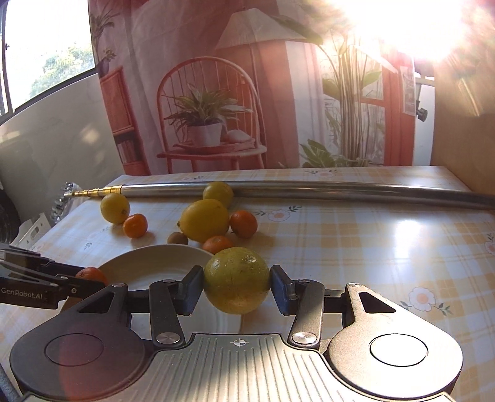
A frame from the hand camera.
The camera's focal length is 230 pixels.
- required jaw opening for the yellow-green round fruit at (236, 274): 38 mm
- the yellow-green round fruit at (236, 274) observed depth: 126 mm
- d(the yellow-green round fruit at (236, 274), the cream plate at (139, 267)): 173 mm
